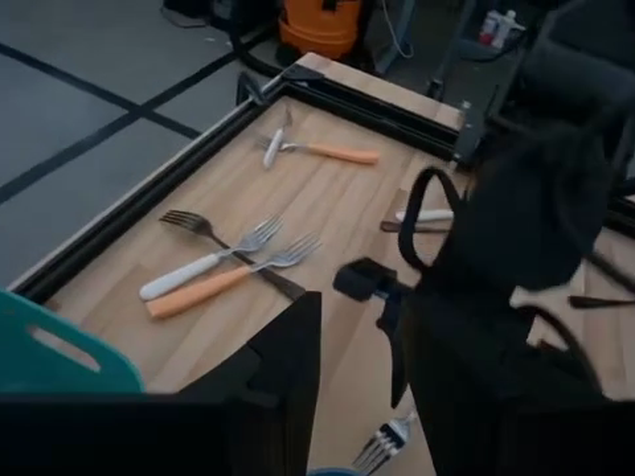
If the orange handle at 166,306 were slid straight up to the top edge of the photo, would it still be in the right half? no
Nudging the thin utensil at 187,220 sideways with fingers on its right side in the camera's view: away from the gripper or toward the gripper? away from the gripper
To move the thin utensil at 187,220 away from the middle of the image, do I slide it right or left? left
